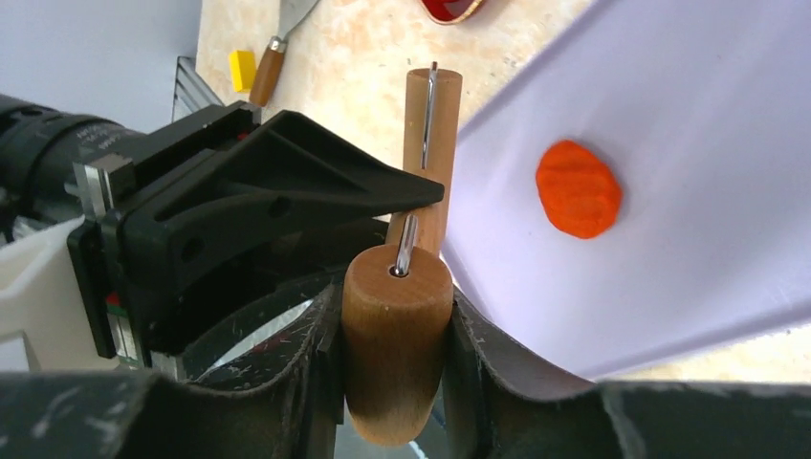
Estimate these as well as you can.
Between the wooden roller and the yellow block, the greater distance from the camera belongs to the yellow block.
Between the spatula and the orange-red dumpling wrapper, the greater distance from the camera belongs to the spatula.
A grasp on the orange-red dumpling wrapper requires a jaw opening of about 67 millimetres.
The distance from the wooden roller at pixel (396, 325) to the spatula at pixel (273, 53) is 491 millimetres.
